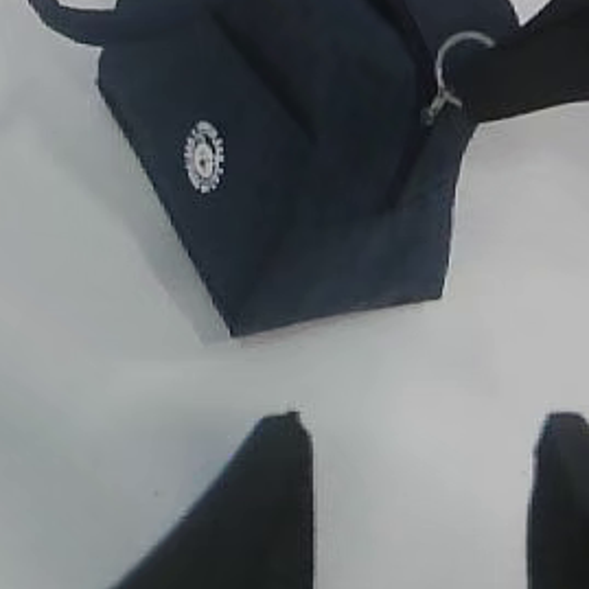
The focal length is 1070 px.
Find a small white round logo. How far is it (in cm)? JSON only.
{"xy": [206, 143], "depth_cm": 51.6}
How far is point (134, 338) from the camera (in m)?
0.519
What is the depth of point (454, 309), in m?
0.563
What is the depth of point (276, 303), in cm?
50.2
